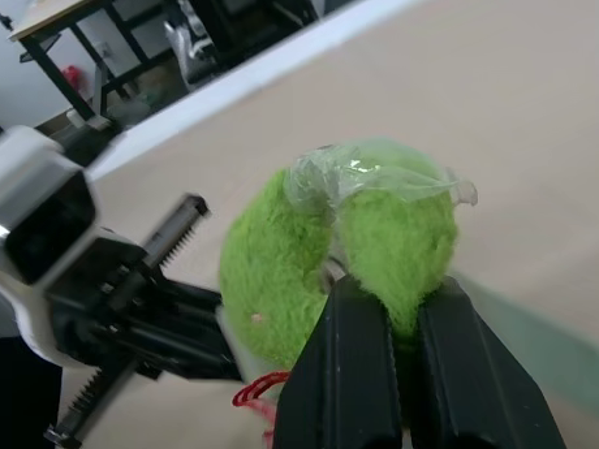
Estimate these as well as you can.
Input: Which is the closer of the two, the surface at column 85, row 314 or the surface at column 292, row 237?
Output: surface at column 292, row 237
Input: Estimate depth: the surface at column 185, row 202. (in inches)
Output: 9.7
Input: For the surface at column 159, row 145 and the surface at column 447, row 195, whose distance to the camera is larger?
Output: surface at column 159, row 145
